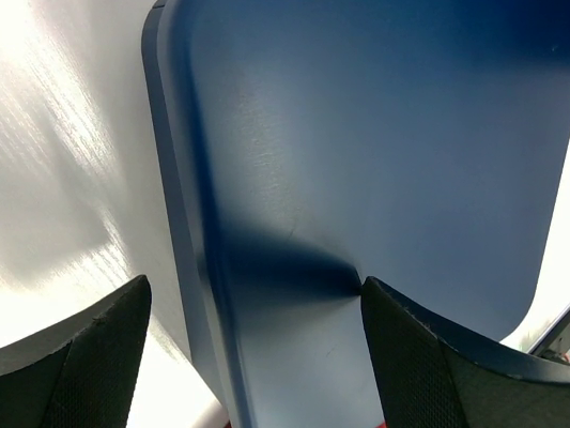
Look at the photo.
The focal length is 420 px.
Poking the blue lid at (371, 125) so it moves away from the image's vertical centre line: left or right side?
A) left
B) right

A

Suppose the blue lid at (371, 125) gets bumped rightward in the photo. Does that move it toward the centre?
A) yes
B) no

B

